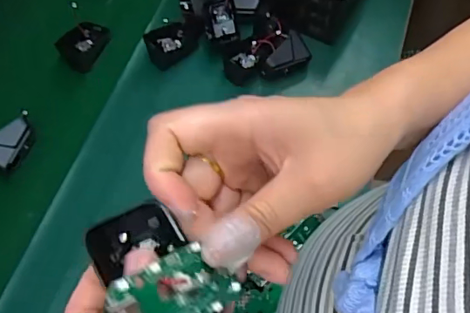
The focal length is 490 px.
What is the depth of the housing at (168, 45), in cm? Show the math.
Endpoints: (148, 54), (201, 31)
True size ≈ 7.7 cm
Size in the image = sqrt((201 - 148)^2 + (54 - 31)^2) = 58 px
Depth = focal length * true size / size in the image = 490 * 7.7 / 58 = 65.1 cm
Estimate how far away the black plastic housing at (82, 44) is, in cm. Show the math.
Endpoints: (100, 24), (71, 68)
True size ≈ 7.0 cm
Size in the image = sqrt((100 - 71)^2 + (68 - 24)^2) = 53 px
Depth = focal length * true size / size in the image = 490 * 7.0 / 53 = 64.7 cm
